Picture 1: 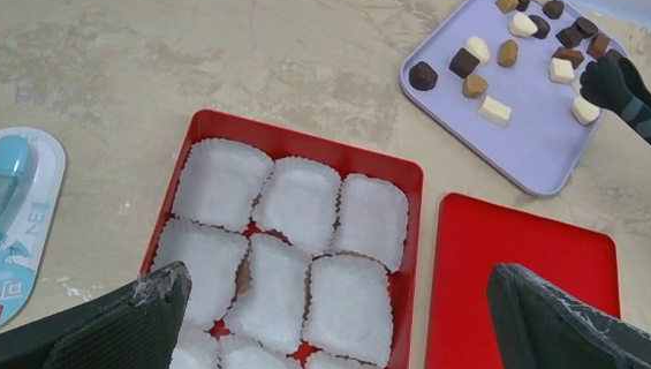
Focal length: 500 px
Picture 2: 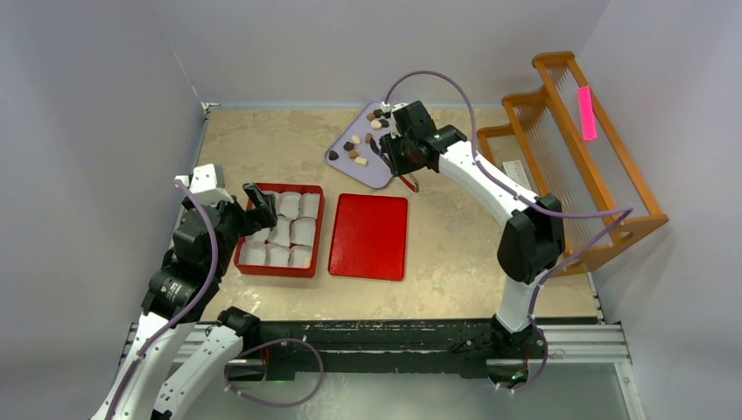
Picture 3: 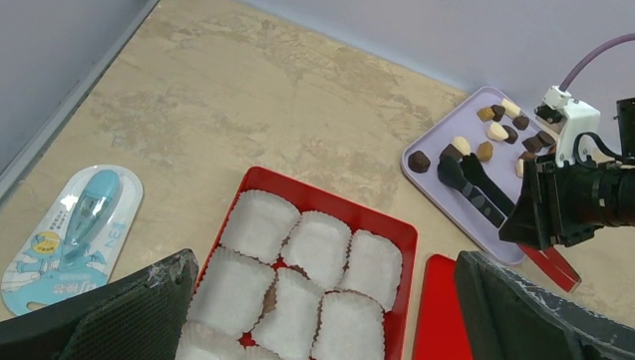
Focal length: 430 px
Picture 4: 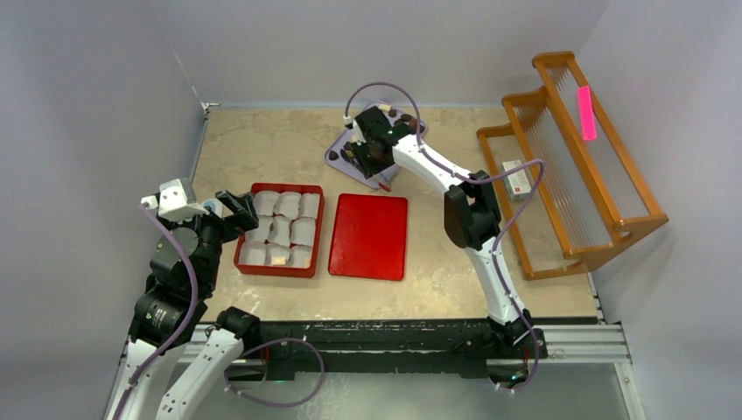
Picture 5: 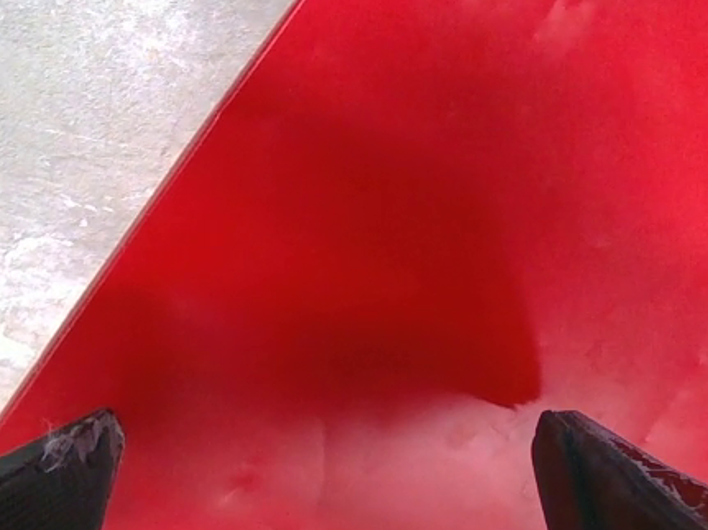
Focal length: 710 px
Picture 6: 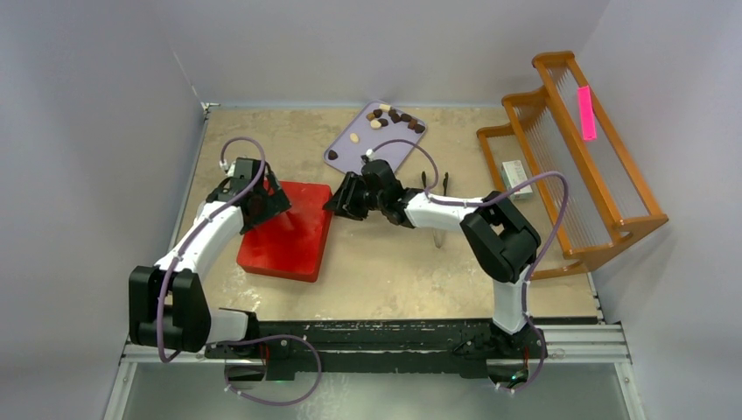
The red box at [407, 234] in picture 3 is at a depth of 18.8 in.
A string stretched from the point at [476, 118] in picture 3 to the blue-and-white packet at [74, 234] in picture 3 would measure 23.1 in.
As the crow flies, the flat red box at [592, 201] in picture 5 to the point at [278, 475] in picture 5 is 4.0 in.
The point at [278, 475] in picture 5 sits 6.9 in from the camera.
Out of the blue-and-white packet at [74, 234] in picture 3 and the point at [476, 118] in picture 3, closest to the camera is the blue-and-white packet at [74, 234] in picture 3.
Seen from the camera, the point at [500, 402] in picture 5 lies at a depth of 6.8 in.
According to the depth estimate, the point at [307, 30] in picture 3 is 27.5 in from the camera.
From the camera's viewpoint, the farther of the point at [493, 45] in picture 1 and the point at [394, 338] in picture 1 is the point at [493, 45] in picture 1.
